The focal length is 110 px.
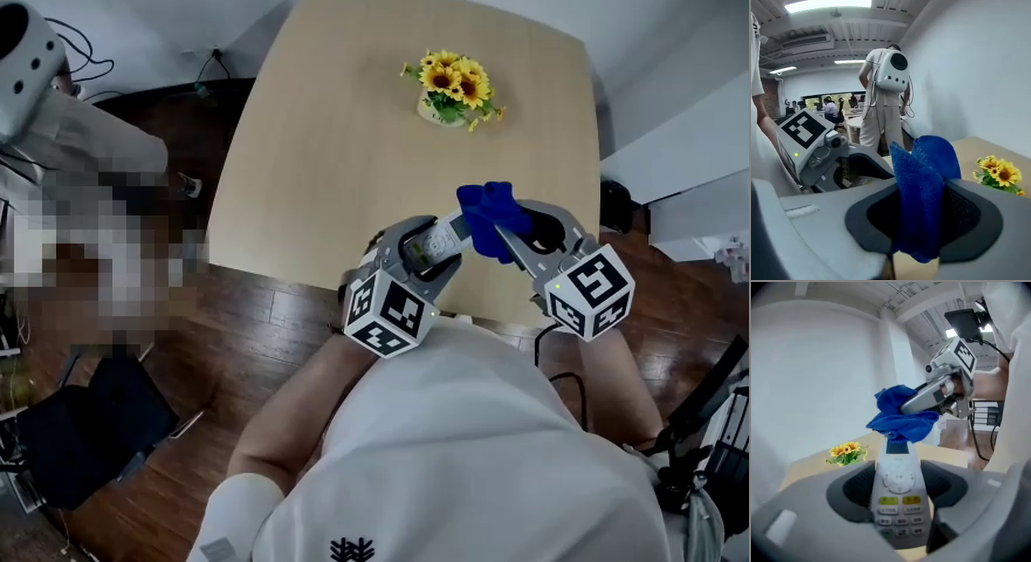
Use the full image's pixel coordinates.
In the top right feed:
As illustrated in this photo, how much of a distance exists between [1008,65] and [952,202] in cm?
89.3

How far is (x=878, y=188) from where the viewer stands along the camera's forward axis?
0.285ft

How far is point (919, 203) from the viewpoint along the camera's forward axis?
0.270ft

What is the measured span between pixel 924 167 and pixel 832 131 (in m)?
0.182

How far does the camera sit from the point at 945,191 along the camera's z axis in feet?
0.273

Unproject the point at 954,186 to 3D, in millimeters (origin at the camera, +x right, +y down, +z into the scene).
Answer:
(46, 38, 76)

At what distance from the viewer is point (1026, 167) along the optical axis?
315mm

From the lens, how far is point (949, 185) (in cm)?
8.0

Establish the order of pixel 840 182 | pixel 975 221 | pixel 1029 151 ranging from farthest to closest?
pixel 1029 151 → pixel 840 182 → pixel 975 221

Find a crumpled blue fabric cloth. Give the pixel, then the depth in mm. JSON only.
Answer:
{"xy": [918, 189], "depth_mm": 82}

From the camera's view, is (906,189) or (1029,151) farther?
(1029,151)

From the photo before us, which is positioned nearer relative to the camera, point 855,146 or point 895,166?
point 895,166

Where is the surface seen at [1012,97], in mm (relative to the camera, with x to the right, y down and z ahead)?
(739, -247, 400)

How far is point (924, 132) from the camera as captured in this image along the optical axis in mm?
1820

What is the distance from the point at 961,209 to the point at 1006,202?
3.2 cm

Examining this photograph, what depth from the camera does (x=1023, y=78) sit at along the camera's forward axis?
0.293 meters

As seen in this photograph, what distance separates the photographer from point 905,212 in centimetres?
8.8
